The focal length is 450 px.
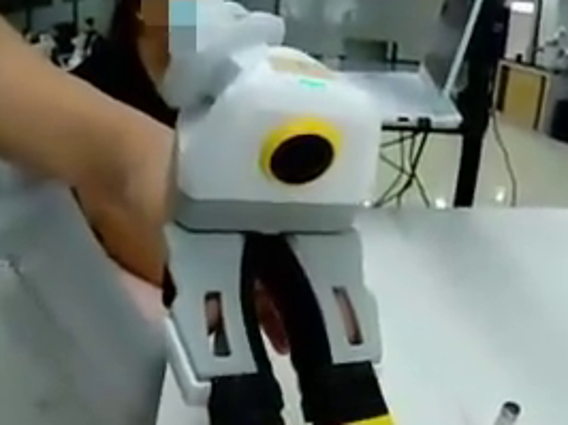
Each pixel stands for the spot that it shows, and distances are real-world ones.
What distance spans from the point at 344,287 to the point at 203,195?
0.068 metres

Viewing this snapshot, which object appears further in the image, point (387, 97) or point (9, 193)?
point (387, 97)

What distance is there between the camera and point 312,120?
0.147m

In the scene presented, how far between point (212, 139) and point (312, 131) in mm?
34

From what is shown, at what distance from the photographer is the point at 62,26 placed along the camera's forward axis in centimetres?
490.2

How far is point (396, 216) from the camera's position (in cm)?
62.0

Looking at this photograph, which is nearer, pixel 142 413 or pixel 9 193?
pixel 9 193

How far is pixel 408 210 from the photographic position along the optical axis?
639 millimetres

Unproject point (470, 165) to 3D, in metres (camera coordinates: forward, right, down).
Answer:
(0.726, 0.316, -0.085)

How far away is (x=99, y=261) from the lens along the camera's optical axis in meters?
0.323

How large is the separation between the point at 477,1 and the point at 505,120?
190.56 inches

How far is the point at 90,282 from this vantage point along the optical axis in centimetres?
30.7

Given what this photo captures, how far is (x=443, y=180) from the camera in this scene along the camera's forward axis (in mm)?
2716

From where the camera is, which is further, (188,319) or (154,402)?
(154,402)

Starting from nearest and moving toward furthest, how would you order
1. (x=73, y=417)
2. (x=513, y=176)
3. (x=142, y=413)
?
1. (x=73, y=417)
2. (x=142, y=413)
3. (x=513, y=176)

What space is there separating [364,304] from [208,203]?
2.88 inches

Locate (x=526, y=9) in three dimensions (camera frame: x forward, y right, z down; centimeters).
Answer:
(501.6, 314.9, -280.6)

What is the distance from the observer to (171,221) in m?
0.178

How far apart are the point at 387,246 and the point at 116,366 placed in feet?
1.142

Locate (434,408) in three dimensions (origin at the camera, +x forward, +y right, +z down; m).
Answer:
(0.296, 0.109, 0.143)

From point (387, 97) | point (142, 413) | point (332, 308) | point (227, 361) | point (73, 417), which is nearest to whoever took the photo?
point (227, 361)

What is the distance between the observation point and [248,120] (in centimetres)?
14.5

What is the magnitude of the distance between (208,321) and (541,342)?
340 mm
